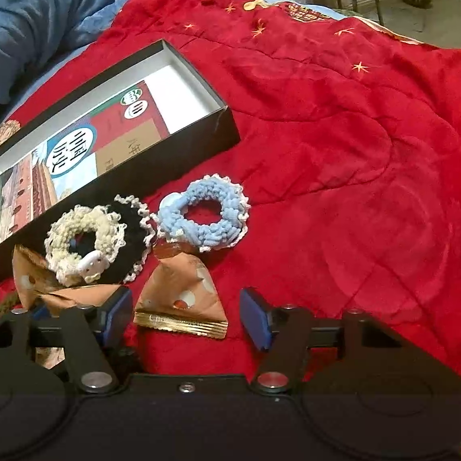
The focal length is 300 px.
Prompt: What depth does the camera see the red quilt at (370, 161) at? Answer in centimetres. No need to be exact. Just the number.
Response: 17

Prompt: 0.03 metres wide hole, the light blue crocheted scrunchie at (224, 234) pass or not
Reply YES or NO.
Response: NO

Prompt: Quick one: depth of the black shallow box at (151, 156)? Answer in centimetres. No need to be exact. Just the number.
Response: 22

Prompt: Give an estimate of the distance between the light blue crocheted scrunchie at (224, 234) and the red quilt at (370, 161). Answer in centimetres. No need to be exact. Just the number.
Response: 11

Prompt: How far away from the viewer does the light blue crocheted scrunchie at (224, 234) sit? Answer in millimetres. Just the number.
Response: 185

